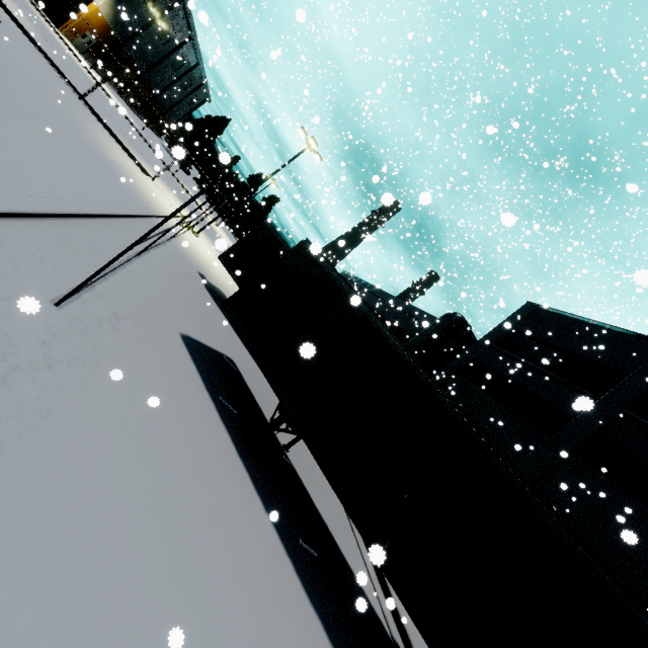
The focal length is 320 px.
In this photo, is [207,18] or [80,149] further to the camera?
[80,149]

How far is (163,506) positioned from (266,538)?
2.33 metres

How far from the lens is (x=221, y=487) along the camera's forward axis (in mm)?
5562

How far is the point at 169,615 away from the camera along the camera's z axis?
10.9 ft

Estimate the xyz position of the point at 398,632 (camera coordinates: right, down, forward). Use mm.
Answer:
(1741, 7211, 7578)

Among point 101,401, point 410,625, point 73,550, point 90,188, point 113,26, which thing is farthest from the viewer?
point 113,26

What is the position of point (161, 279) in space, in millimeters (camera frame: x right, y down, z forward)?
(-4890, -1325, 9750)

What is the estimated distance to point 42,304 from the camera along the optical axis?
4.60 meters

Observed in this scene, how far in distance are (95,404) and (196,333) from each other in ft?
17.6

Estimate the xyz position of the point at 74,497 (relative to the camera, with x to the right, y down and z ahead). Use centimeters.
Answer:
(-254, 176, 329)

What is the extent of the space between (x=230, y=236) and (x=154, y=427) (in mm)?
57010

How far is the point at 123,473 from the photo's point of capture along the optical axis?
4.00 meters

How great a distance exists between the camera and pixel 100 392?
15.2ft

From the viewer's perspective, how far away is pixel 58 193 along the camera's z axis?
7195mm

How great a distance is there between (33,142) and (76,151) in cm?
300

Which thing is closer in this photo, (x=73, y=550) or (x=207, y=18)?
(x=73, y=550)

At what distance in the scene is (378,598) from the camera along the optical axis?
8.00 meters

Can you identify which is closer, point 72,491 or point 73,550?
point 73,550

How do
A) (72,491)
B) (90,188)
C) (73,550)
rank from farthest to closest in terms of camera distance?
(90,188) → (72,491) → (73,550)

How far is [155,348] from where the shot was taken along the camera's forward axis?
6.84 m

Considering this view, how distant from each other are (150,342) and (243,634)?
519cm

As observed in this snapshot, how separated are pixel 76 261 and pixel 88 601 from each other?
5656mm

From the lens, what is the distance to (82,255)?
6.58m
